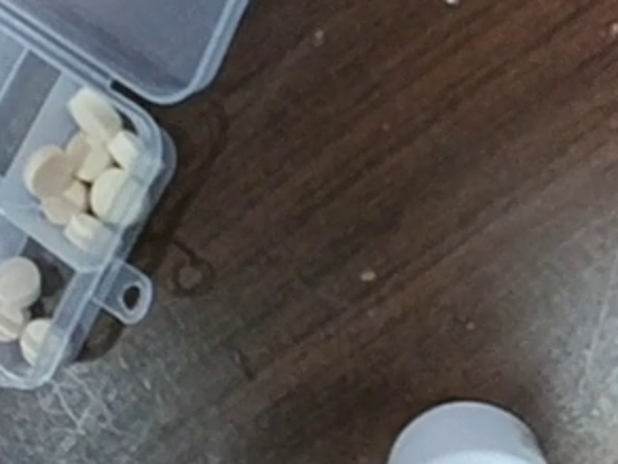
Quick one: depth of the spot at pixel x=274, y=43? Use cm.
15.1 cm
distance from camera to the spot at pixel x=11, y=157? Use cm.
15.0 cm
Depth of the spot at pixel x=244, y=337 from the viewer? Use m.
0.151 m
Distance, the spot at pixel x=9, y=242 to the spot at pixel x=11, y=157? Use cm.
1.8 cm
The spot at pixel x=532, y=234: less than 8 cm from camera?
no
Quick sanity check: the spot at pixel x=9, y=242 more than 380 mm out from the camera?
no
